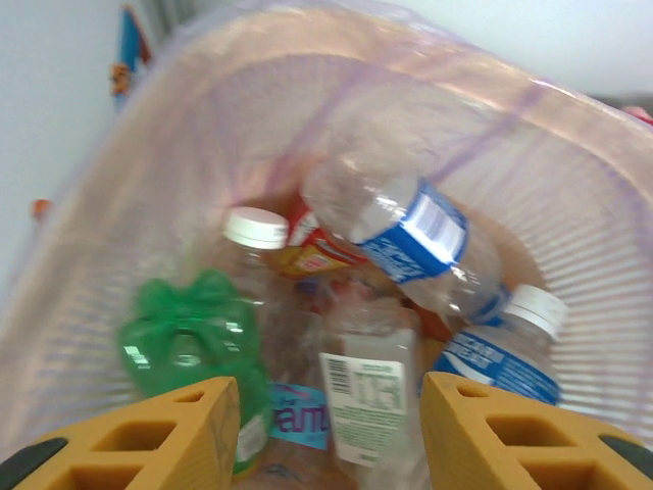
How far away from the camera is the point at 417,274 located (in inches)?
9.06

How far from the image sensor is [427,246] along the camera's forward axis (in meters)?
0.22

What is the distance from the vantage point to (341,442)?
0.903 ft

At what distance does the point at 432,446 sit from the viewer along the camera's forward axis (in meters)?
0.09

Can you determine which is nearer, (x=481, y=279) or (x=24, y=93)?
(x=481, y=279)

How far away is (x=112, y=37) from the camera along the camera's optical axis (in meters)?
0.40

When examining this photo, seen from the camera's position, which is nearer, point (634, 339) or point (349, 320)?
point (634, 339)

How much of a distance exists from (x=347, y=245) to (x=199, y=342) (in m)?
0.11

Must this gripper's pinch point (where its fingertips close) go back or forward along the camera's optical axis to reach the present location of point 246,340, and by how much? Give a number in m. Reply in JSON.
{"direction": "forward", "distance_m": 0.093}

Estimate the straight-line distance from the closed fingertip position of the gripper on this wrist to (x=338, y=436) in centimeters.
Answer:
20.6

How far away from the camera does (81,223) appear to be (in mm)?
142

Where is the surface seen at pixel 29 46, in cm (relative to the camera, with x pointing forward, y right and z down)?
(29.3, -21.6, -14.6)

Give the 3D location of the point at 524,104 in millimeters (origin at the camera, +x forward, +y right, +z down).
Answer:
(209, 107, -74)

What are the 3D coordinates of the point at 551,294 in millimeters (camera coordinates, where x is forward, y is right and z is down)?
(228, 131, 28)

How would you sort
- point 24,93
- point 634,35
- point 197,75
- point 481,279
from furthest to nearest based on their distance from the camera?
point 634,35 → point 24,93 → point 481,279 → point 197,75

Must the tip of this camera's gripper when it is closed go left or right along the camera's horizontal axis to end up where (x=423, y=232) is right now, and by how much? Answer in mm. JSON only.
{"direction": "right", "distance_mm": 52}

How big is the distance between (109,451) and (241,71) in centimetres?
17.4

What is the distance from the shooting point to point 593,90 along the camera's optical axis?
544mm

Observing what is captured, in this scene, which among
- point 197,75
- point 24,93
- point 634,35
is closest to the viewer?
point 197,75

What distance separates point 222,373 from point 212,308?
2.9 cm

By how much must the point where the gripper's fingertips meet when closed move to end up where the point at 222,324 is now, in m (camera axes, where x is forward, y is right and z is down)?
(0.084, -0.046, 0.000)

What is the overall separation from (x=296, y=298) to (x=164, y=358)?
0.15m

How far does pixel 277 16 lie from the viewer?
0.18m

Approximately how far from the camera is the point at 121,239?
0.17 metres

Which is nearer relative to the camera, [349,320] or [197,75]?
[197,75]

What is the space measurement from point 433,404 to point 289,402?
22.4 centimetres

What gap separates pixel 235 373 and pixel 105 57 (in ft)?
1.20
